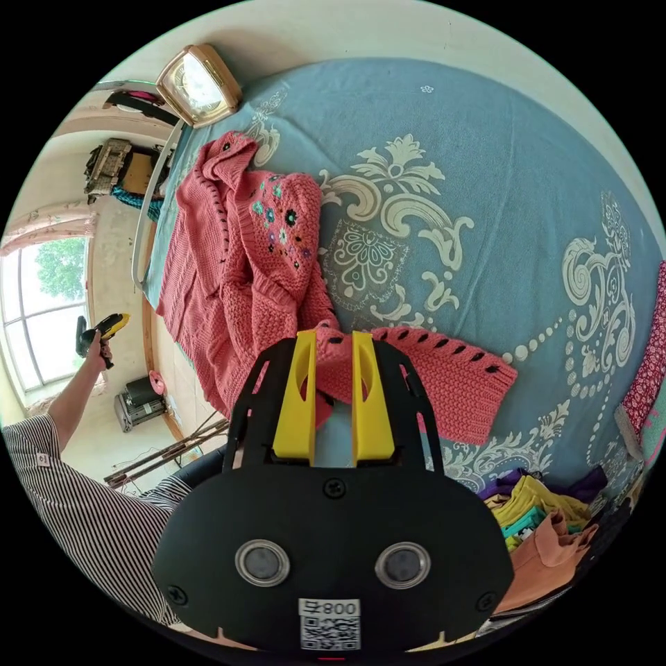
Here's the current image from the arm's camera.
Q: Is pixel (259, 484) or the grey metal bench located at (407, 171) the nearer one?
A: Not visible.
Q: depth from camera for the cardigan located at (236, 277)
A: 25.8 cm.
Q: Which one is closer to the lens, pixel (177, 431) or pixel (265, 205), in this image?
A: Pixel (265, 205).
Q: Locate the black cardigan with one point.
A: Not in the image.
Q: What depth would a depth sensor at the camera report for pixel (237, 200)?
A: 24.4 cm.
